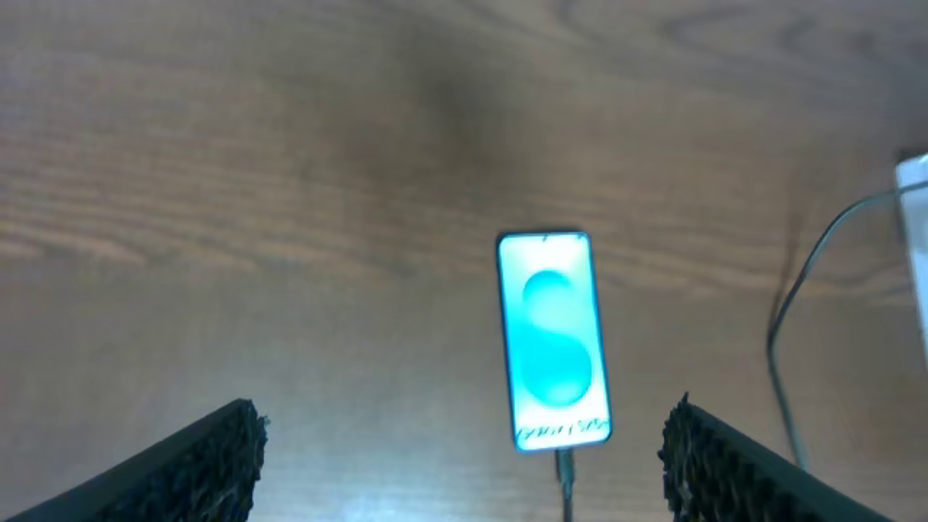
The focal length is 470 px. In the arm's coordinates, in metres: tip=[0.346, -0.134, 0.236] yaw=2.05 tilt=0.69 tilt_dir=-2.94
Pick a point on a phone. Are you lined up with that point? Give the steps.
Phone: at (556, 361)
Where the gripper would land, going straight down: (387, 377)
Error right in the picture ≈ 0.122 m
Error up in the picture ≈ 0.011 m
Picture right, in the arm's axes = (cos(yaw), sin(yaw)) = (cos(2.05), sin(2.05)) = (-0.461, 0.887)
Picture up, in the arm's axes = (-sin(yaw), cos(yaw)) = (-0.887, -0.461)
Move = error right × picture right + error up × picture up = 0.122 × (-0.461, 0.887) + 0.011 × (-0.887, -0.461) = (-0.066, 0.103) m
Goal = tip + move = (0.346, -0.134) + (-0.066, 0.103) = (0.280, -0.031) m
Distance to move = √((-0.066)² + 0.103²) = 0.122 m
Lined up (within 0.02 m)? 0.122 ≥ 0.02, so no
